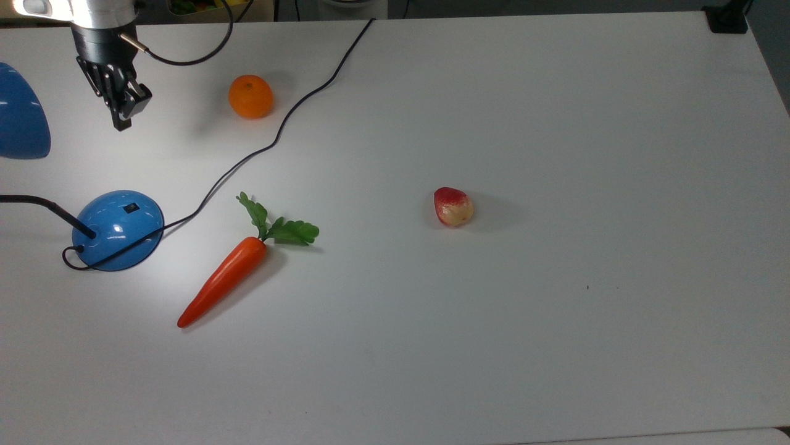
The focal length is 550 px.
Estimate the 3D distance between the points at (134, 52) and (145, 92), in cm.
5.1
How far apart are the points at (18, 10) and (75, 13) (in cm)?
6.3
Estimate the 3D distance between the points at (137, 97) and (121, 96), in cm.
5.1
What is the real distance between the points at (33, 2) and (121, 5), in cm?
9.3
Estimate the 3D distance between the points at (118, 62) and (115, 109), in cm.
9.3
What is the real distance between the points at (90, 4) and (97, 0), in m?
0.010
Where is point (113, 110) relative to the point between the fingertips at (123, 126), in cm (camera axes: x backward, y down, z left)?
2.9, -1.7, 0.0
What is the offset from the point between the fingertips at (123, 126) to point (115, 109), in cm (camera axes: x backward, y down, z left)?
4.2, -1.6, -1.0
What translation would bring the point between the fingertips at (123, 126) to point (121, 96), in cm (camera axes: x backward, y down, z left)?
5.4, -3.2, -2.5
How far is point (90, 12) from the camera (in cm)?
63.9
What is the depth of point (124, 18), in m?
0.666
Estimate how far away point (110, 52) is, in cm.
68.8
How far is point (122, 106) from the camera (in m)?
0.759
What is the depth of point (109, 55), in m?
0.692
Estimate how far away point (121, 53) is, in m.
0.698
